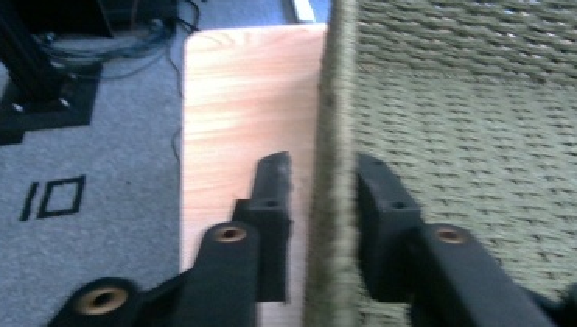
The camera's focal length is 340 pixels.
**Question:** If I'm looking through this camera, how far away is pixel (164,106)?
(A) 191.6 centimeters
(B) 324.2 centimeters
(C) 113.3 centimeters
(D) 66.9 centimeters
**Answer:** C

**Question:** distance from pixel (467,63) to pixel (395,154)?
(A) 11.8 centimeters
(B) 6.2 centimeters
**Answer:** A

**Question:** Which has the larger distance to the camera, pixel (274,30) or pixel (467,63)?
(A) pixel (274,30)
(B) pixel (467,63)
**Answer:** A

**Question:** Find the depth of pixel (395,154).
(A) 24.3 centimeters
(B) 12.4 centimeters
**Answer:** A

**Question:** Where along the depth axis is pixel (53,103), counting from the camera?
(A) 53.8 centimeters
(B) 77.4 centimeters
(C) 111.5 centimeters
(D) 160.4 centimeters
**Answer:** C

